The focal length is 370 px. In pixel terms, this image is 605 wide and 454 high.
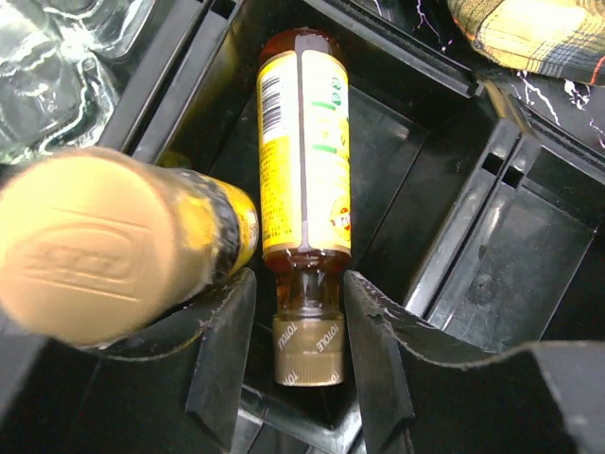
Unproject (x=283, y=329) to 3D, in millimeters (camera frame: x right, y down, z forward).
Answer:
(-8, 38, 142)

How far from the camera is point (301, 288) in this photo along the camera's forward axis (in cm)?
14.5

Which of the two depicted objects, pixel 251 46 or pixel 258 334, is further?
pixel 258 334

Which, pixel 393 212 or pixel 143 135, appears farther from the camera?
pixel 393 212

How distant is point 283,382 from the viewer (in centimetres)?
13.7

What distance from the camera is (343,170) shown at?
6.08 inches

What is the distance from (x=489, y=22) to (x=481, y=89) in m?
0.04

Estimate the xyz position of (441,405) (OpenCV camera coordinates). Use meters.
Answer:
(0.020, 0.026, 0.054)

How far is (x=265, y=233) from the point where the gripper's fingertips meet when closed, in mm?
24

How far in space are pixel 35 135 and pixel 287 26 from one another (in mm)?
124

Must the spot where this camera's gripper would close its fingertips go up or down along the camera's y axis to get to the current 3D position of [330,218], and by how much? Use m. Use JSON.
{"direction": "up", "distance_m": 0.024}

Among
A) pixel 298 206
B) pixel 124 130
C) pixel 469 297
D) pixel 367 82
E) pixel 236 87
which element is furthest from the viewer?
pixel 469 297

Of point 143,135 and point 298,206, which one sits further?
point 298,206

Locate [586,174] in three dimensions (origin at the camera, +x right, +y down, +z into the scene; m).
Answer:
(0.139, -0.028, 0.179)

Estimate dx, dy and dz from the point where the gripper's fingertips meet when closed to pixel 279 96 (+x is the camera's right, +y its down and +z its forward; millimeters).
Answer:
(-9, -76, 7)

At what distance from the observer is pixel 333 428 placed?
137 mm

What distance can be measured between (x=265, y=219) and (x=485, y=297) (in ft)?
0.48

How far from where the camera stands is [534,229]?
0.22 meters

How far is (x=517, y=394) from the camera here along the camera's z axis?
39 mm

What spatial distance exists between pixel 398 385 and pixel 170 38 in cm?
12.7

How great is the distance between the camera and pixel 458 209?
0.442ft

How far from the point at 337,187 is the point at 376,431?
0.09 m

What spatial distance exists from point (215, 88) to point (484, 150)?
10.3 centimetres

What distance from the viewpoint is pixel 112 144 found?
124 mm

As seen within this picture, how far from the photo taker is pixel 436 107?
18.4 cm

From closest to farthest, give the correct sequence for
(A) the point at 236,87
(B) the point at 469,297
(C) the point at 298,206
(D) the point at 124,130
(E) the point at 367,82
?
(D) the point at 124,130, (C) the point at 298,206, (A) the point at 236,87, (E) the point at 367,82, (B) the point at 469,297

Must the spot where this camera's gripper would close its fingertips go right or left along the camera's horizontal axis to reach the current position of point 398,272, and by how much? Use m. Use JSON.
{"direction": "right", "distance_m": 0.045}
